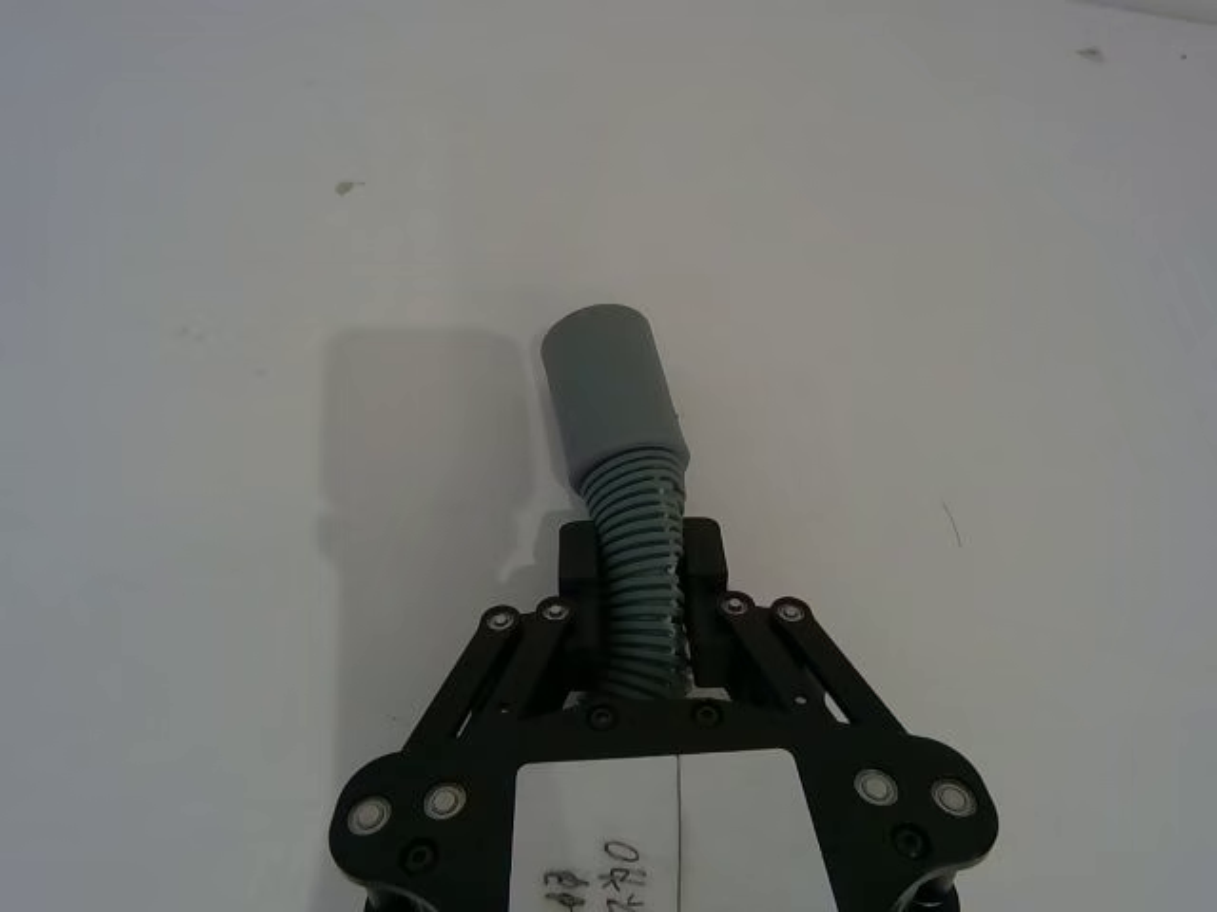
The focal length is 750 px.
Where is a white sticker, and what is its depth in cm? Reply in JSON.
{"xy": [656, 823], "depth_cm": 9.9}
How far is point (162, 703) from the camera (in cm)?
16.1
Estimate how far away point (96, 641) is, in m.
0.166
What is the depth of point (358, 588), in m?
0.175
